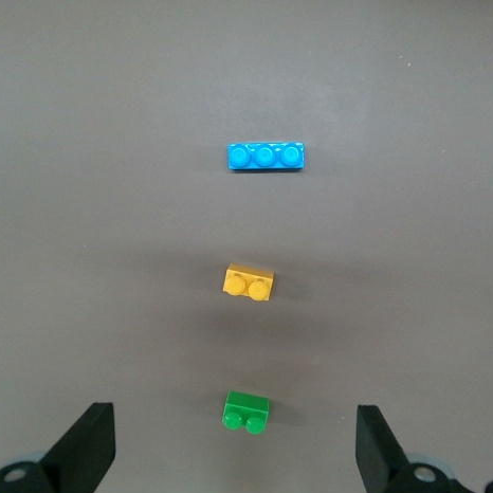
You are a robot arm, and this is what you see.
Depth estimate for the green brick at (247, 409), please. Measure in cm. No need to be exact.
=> 58cm
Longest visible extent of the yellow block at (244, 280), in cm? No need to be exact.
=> 6cm
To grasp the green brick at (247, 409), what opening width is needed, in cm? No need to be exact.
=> 6cm
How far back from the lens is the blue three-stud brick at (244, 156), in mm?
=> 496mm
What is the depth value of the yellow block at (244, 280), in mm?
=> 541mm
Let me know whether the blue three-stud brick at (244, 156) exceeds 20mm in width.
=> Yep
